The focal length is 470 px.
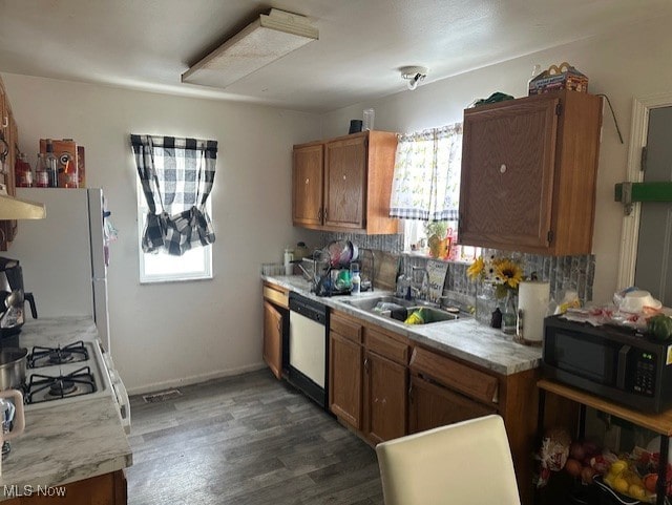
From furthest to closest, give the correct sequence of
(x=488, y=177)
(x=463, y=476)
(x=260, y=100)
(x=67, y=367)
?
(x=260, y=100)
(x=488, y=177)
(x=67, y=367)
(x=463, y=476)

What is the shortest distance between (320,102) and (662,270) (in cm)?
274

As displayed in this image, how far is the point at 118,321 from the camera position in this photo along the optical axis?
3.67m

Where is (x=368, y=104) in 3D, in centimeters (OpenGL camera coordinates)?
(26, 119, -377)

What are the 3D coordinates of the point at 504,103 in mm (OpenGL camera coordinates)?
(813, 720, -2262)

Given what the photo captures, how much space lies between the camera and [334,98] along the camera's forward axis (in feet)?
12.2

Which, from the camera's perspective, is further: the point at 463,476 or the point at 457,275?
the point at 457,275

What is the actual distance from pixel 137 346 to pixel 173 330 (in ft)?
1.00

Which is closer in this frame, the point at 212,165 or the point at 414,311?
the point at 414,311

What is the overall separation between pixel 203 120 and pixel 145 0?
6.46 ft

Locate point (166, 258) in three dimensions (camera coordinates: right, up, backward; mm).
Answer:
(-1411, -52, -3898)

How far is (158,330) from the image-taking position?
3840 mm

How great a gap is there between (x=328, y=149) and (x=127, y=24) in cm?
181

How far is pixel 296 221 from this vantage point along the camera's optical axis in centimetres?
427

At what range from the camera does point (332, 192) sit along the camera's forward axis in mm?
3688

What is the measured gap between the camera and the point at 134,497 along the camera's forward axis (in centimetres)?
245

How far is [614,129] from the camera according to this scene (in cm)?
216

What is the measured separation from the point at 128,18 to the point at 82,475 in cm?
186

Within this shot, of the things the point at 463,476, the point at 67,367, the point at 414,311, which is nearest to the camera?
the point at 463,476

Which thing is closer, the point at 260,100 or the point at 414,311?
the point at 414,311

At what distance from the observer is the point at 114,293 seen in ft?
11.9

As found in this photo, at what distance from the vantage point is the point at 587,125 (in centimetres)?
214

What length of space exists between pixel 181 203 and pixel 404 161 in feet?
5.99
